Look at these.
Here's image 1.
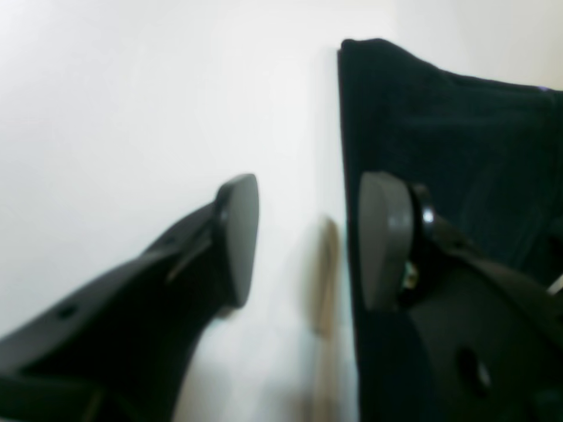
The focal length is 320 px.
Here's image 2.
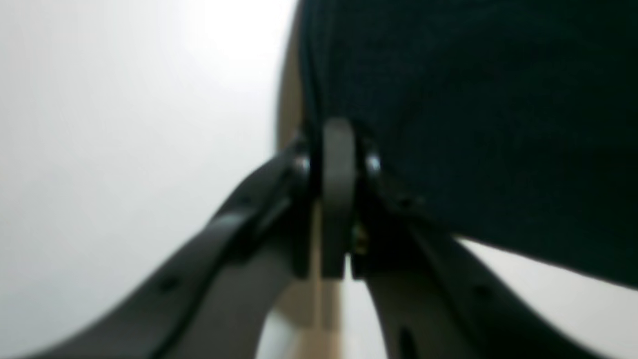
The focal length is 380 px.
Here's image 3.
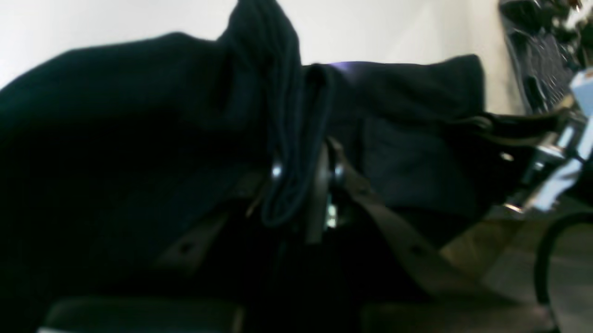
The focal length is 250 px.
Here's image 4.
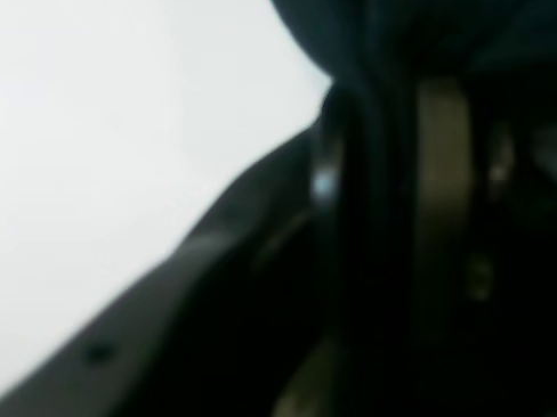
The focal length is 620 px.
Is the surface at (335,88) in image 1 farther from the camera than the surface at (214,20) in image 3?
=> No.
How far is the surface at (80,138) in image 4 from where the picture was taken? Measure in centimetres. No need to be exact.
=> Approx. 10 cm.
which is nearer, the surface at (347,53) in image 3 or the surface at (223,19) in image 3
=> The surface at (223,19) in image 3.
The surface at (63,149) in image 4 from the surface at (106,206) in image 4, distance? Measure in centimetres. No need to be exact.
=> Approx. 1 cm.
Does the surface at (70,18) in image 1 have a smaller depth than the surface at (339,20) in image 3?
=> Yes.
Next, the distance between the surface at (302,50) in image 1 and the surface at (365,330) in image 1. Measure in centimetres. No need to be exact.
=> Approx. 13 cm.
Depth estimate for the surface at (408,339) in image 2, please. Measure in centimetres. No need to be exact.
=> Approx. 8 cm.
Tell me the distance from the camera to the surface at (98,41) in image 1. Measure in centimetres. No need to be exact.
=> Approx. 10 cm.
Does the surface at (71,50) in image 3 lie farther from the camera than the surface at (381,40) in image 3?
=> No.
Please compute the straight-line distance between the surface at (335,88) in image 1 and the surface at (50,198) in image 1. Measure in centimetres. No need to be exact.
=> Approx. 11 cm.
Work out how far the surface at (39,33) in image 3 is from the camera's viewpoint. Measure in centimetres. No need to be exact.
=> Approx. 12 cm.
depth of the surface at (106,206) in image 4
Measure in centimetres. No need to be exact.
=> Approx. 11 cm.
